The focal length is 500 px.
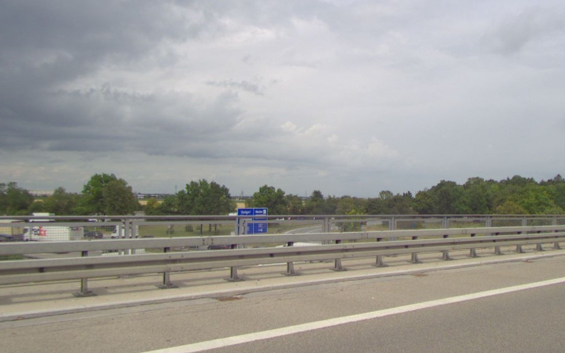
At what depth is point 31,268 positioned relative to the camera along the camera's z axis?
7378 millimetres

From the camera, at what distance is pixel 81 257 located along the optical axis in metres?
7.70

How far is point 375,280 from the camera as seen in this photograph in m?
10.1

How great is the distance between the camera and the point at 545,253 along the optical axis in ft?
49.8

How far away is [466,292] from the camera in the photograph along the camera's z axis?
28.3 feet

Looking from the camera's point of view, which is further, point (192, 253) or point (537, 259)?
point (537, 259)

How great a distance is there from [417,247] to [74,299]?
790 centimetres

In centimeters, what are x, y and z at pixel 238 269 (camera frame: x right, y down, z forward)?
(-90, 187, 1054)

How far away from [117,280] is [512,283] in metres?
7.53

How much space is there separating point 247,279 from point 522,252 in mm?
10071

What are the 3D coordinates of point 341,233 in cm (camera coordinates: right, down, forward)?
(132, 121, 1107)

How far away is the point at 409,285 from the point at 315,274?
196 cm

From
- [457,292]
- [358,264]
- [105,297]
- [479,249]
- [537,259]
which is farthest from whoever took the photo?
[479,249]

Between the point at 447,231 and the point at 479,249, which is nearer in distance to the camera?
the point at 447,231

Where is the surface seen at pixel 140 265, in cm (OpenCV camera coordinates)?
(-226, 138, 823)

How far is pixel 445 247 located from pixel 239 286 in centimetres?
636

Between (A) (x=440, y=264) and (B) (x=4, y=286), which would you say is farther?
(A) (x=440, y=264)

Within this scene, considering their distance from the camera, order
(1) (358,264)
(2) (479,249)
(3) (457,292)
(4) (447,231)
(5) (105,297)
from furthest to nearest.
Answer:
(2) (479,249)
(4) (447,231)
(1) (358,264)
(3) (457,292)
(5) (105,297)

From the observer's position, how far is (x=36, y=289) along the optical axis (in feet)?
27.1

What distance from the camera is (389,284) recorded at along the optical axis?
31.3 ft

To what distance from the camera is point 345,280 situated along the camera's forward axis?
1003 cm

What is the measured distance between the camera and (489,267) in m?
12.4

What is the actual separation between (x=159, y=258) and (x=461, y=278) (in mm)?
6196
